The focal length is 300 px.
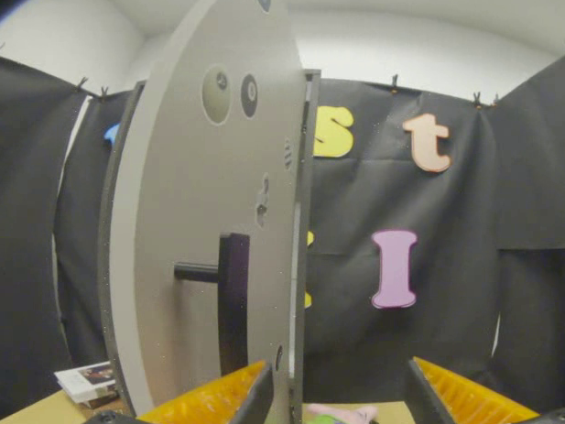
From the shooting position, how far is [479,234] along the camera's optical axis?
94.2 cm

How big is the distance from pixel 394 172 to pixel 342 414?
91.8 centimetres

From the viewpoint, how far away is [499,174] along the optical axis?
3.109 ft

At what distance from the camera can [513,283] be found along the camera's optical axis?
81.5 cm

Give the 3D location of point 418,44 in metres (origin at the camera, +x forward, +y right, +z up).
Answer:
(1.402, 0.735, 1.206)

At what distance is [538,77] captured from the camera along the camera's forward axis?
681mm

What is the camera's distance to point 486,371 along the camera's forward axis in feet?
2.665

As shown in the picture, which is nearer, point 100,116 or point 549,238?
point 549,238

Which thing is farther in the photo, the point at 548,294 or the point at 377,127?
the point at 377,127

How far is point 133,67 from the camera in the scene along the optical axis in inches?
75.37

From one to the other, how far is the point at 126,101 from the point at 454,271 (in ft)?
5.316

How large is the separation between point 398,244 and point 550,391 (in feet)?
2.679

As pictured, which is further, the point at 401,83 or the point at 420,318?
the point at 401,83

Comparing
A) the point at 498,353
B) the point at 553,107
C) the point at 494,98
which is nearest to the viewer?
the point at 553,107

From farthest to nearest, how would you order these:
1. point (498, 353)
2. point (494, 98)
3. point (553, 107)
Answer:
point (494, 98) > point (498, 353) > point (553, 107)

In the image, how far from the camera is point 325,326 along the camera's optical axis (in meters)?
0.978

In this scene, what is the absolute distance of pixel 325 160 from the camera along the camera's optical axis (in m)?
1.083

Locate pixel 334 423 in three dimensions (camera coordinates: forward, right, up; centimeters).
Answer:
(53.1, 10.3, -56.6)

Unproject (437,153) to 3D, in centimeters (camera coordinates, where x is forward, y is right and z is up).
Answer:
(102.9, 57.7, 28.0)

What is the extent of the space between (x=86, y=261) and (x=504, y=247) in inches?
63.23

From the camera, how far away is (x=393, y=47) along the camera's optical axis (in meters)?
1.412

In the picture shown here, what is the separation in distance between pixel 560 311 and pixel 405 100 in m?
1.077

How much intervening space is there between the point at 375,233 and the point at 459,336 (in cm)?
55.9
